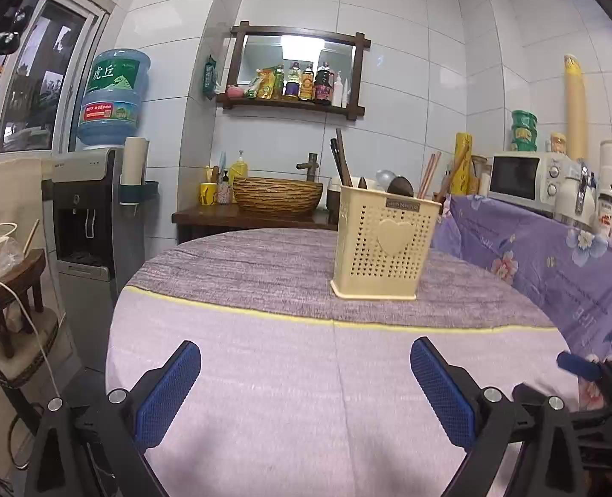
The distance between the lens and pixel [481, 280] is 51.4 centimetres.
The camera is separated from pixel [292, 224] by 95.9 centimetres.
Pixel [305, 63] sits 121.4 centimetres from the camera.
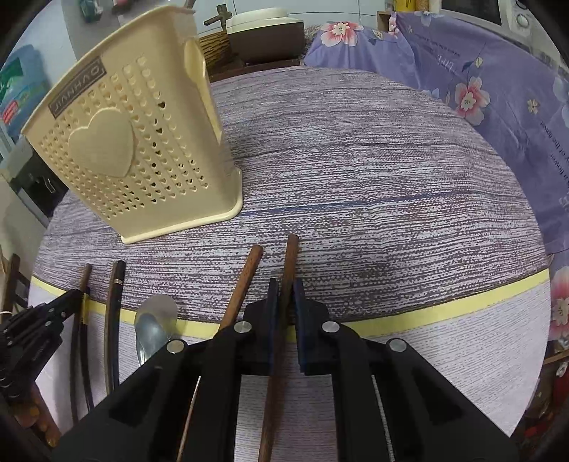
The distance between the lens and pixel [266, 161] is 20.7 centimetres.
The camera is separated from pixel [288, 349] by 11.1 centimetres.
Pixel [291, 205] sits 17.1 centimetres from the camera.
